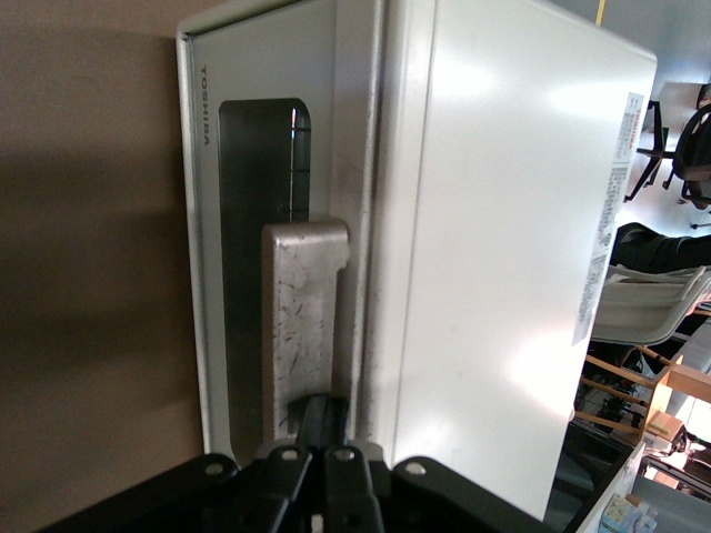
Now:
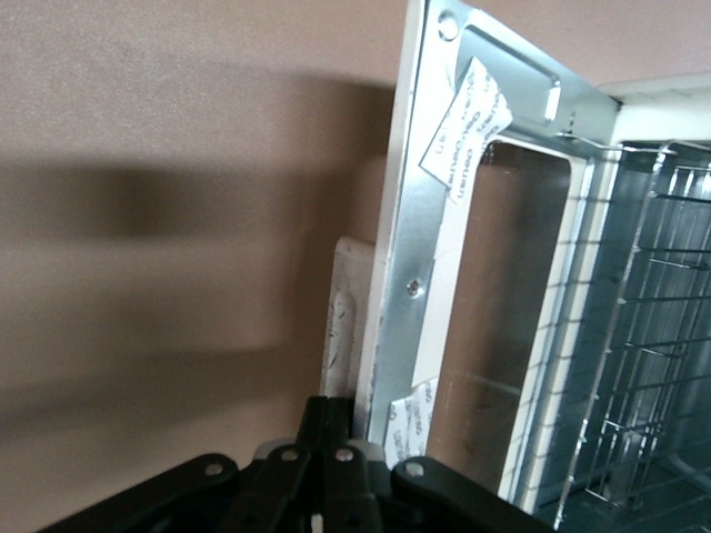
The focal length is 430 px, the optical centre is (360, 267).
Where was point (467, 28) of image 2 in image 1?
out of view
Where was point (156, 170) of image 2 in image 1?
out of view
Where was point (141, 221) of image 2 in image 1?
out of view
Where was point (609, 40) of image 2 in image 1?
out of view
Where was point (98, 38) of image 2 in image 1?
out of view
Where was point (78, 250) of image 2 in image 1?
out of view
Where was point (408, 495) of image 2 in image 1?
on the gripper
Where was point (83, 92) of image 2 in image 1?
out of view
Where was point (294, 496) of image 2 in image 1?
on the gripper
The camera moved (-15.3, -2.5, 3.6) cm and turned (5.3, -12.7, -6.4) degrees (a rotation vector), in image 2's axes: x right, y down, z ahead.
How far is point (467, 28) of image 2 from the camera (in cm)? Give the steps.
Same point in image 1: out of view, so can't triangulate
Estimated depth ≈ 12.6 cm
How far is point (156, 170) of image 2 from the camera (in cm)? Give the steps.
Same point in image 1: out of view, so can't triangulate
Estimated depth ≈ 16.9 cm
